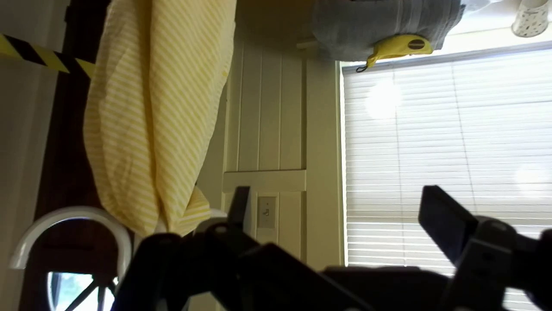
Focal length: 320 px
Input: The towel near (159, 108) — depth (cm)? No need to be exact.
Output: 32 centimetres
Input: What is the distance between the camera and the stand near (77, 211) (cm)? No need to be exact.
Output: 41 centimetres
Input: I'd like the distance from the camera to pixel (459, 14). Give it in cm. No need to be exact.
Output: 86 centimetres
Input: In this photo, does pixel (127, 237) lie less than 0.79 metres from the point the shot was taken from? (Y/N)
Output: Y
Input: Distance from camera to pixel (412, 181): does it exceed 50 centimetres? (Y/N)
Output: Y
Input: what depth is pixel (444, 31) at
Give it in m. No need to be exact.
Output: 0.90 metres
